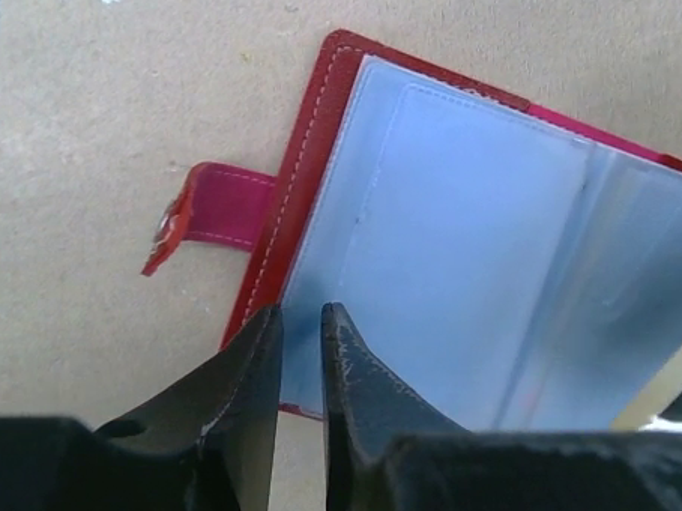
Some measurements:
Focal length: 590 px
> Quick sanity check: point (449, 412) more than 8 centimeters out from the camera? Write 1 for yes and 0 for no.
1
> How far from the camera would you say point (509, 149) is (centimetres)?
Approximately 15.5 centimeters.
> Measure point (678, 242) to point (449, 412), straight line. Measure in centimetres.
Approximately 8.2 centimeters.
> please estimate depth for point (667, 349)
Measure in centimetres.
Approximately 17.6 centimeters.
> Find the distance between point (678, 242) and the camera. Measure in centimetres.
Approximately 16.7 centimeters.
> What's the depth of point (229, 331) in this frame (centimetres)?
Approximately 16.3 centimeters.
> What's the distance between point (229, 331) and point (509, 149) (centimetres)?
Approximately 9.1 centimeters.
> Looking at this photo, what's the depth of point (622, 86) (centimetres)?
Approximately 16.3 centimeters.
